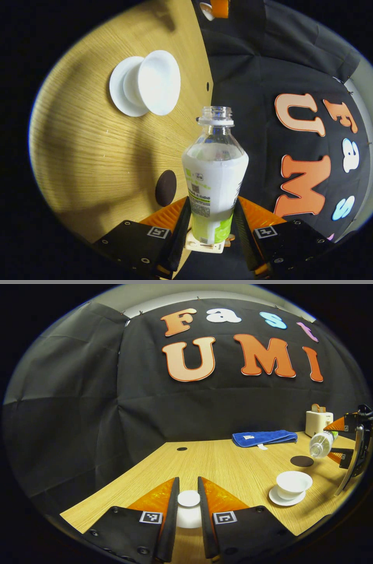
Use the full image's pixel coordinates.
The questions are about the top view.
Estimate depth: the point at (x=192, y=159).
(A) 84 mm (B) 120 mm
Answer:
(A) 84 mm
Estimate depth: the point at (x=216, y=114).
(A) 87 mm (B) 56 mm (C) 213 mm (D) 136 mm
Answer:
(A) 87 mm
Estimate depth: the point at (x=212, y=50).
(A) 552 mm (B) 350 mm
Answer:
(A) 552 mm
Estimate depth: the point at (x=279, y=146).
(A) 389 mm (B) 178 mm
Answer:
(A) 389 mm
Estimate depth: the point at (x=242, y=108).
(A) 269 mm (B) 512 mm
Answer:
(B) 512 mm
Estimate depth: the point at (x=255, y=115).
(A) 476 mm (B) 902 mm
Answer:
(A) 476 mm
